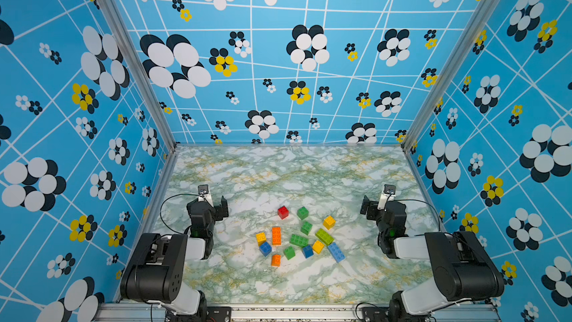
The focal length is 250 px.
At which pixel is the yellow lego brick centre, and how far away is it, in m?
(318, 246), 0.881 m
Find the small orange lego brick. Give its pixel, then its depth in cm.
(276, 261), 84.7 cm
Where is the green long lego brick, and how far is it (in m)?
(296, 240), 0.901 m
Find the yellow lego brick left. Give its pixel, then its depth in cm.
(261, 238), 88.4 cm
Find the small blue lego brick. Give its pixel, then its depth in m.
(307, 252), 0.878 m
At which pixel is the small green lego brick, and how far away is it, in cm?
(289, 252), 87.2 cm
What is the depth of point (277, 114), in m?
1.144
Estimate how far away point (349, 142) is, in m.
1.261
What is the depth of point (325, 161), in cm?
116.6
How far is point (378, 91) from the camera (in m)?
1.044
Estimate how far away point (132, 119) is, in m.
0.938
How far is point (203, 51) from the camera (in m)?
0.913
